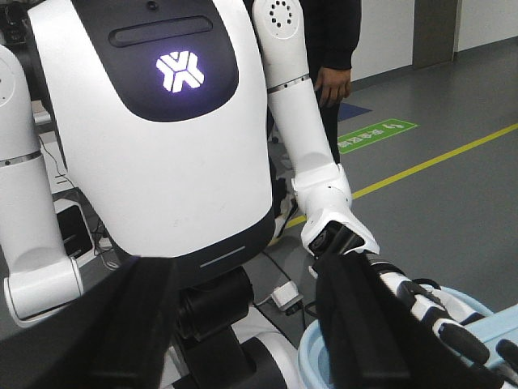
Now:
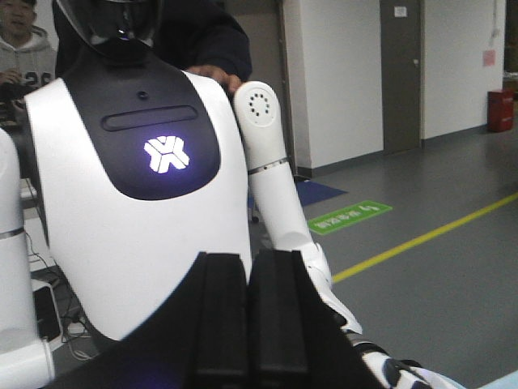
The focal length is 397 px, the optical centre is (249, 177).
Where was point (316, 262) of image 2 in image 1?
[337, 182]
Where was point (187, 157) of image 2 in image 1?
[201, 75]
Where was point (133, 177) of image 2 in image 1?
[147, 98]
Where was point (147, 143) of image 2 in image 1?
[159, 60]
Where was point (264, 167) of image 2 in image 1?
[284, 85]
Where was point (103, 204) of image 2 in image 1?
[117, 126]
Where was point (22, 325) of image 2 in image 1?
[48, 244]
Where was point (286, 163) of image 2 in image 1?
[309, 80]
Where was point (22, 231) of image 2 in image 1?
[39, 154]
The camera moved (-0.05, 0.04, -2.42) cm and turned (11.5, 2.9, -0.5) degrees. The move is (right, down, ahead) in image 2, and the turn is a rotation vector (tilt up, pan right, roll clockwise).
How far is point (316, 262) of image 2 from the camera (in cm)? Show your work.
In image 1: (337, 182)
Lens distortion: small
With the camera's turn undone = (337, 182) rotated by (-11.5, -2.9, 0.5) degrees = (317, 263)
Disparity in x = 317 - 316 = 1 px, too small to triangulate
Estimated depth ≈ 69.9 cm
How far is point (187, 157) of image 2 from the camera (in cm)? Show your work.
In image 1: (201, 75)
Lens distortion: small
With the camera's turn undone = (201, 75) rotated by (-11.5, -2.9, 0.5) degrees = (183, 156)
Disparity in x = 183 - 187 = -4 px, too small to triangulate
Estimated depth ≈ 54.7 cm
